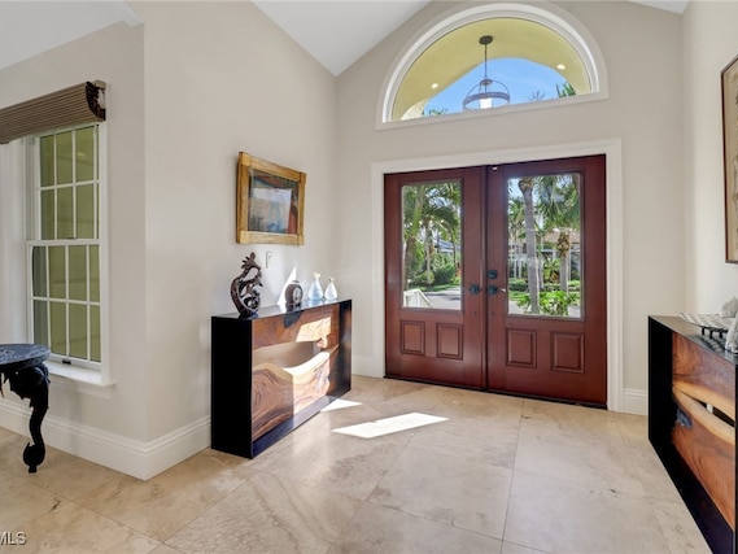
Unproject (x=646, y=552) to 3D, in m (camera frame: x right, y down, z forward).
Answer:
(1.20, 1.20, 1.71)

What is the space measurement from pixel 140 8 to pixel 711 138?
147 inches

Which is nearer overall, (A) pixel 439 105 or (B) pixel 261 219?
(B) pixel 261 219

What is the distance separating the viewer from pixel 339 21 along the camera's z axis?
143 inches

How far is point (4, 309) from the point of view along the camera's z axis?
2733mm

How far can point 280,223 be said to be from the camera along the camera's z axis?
337 centimetres

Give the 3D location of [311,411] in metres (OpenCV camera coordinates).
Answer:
(-0.48, 1.12, 3.12)

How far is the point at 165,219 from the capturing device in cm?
230

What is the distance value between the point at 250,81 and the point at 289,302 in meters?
1.84

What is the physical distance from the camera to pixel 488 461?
246 cm

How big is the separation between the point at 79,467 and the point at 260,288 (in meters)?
1.67

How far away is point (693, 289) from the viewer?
9.93 feet

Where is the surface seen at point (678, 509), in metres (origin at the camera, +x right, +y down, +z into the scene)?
(1.57, 1.18, 2.01)

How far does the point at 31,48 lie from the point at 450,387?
4.39 metres

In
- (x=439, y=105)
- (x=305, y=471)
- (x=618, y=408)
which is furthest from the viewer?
(x=439, y=105)

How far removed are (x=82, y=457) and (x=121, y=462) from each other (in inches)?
15.3

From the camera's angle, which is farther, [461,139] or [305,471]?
[461,139]

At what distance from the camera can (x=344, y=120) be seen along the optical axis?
4.33 metres

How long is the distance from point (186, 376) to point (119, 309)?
1.96 ft

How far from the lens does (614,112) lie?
10.9 ft

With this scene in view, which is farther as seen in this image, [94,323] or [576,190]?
[576,190]

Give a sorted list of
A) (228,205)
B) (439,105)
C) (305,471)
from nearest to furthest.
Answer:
(305,471)
(228,205)
(439,105)

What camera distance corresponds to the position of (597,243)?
3.42 metres
